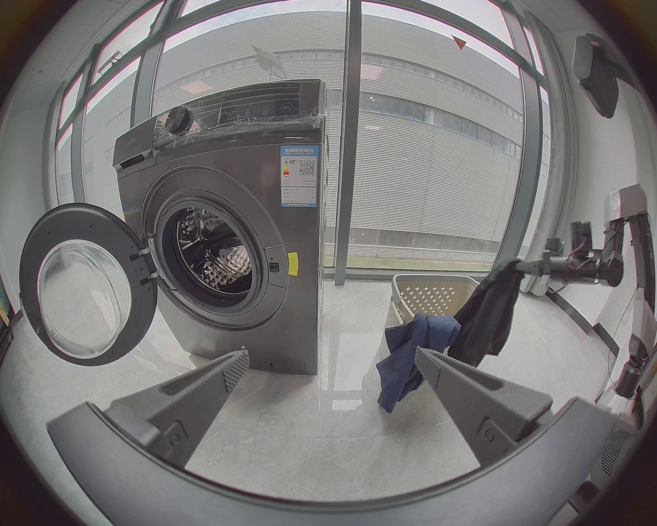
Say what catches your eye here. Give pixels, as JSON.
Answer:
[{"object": "drum", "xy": [213, 257]}]

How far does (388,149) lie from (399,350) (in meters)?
1.047

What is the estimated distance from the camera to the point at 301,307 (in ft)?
1.411

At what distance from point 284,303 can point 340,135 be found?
0.890 meters

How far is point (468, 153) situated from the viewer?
89.3 cm

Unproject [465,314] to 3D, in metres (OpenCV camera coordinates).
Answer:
(0.360, 0.135, 0.385)

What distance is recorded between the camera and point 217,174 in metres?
0.292

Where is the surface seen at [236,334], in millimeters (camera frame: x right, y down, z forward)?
(-284, 224, 492)

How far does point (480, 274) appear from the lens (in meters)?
1.275

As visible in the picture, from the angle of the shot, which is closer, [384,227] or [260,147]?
[260,147]

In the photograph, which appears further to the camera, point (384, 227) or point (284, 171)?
point (384, 227)

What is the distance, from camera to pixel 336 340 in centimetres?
76.3

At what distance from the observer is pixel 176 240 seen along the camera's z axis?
0.435m

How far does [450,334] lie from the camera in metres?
0.358

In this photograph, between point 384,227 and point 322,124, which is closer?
point 322,124

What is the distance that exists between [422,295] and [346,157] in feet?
2.431

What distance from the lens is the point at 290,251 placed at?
36.2 centimetres

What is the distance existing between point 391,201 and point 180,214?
3.568ft
